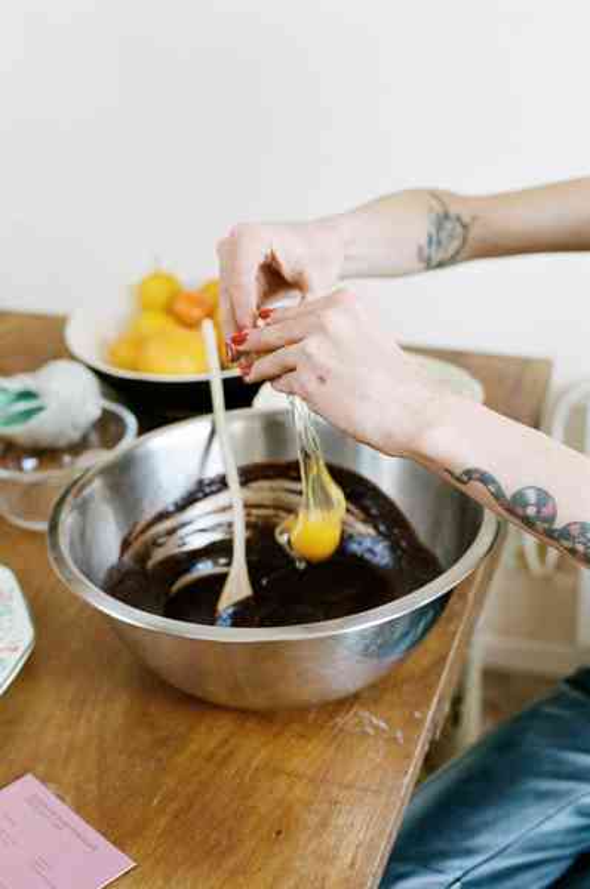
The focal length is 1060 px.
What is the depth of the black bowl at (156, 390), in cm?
116.2
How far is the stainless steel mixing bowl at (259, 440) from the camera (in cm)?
76.5
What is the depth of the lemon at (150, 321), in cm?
121.6
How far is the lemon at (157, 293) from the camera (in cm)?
126.0
